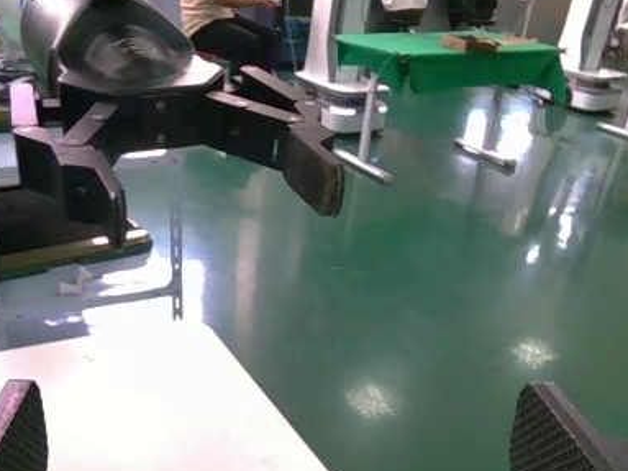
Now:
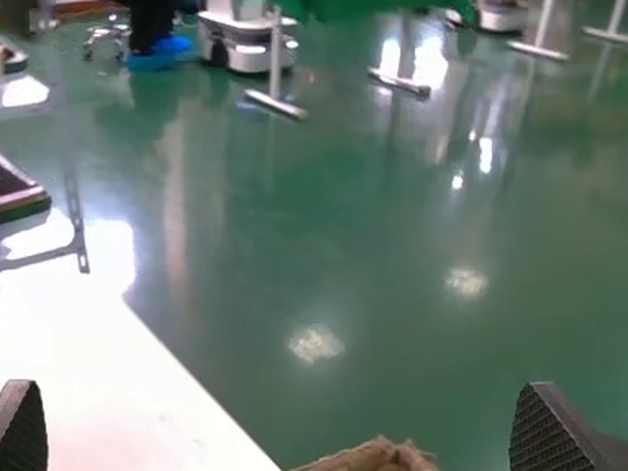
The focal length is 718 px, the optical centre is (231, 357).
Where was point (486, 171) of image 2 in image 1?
[563, 247]
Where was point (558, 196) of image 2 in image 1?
out of view
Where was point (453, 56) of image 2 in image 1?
[540, 132]
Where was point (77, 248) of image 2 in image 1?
[173, 291]
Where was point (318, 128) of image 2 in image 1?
[400, 192]
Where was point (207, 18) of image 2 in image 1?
[303, 78]
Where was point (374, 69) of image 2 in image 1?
[460, 139]
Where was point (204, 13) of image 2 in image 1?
[300, 73]
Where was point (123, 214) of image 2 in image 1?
[208, 259]
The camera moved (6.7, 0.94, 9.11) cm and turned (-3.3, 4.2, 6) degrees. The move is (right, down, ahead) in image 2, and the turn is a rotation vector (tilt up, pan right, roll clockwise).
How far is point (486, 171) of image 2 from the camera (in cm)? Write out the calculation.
In image 1: (563, 247)
Lens distortion: small
Corrected for the turn = (563, 247) rotated by (3.3, -4.2, -6) degrees = (490, 177)
Shift in y = 177 - 171 = 6 px, too small to triangulate
Depth ≈ 311.5 cm
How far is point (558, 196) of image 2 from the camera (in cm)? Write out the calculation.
In image 1: out of view, so can't triangulate
Depth ≈ 291.2 cm
